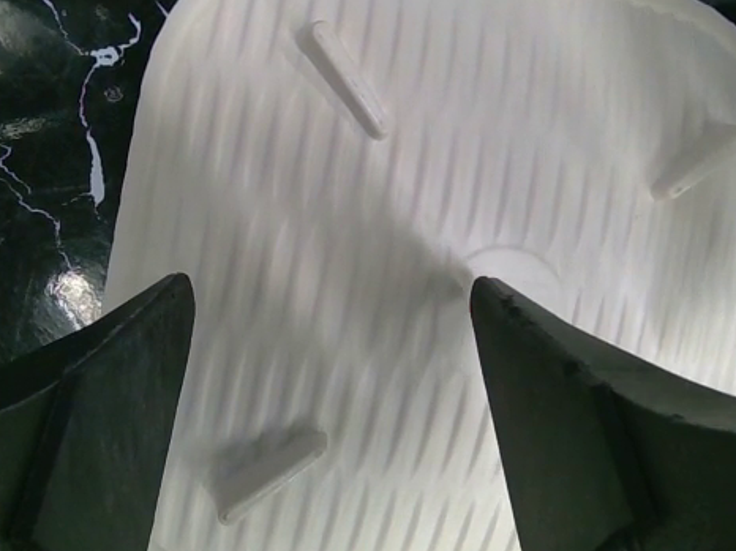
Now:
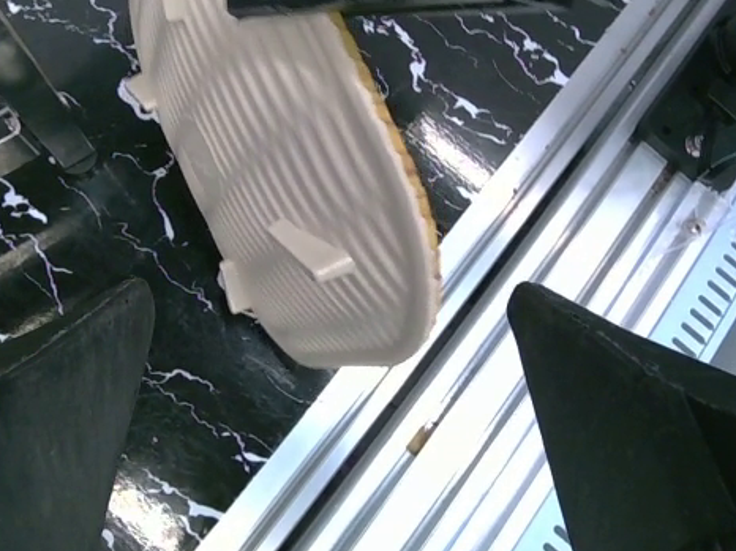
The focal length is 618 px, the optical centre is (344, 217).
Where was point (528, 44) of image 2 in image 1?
out of view
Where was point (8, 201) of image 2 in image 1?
out of view
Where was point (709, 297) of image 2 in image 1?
out of view
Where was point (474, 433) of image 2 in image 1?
out of view
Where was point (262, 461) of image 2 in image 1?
out of view
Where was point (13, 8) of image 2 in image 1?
out of view
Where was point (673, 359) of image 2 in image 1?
on the gripper
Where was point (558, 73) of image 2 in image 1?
out of view
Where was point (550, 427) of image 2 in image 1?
on the gripper
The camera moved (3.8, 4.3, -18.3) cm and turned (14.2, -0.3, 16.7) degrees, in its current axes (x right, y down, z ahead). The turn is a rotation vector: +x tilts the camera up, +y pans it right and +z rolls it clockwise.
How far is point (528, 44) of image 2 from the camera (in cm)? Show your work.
In image 1: out of view, so can't triangulate
Depth by eye ~ 40.4 cm
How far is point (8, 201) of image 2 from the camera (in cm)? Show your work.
In image 1: out of view, so can't triangulate
Depth by eye ~ 33.2 cm
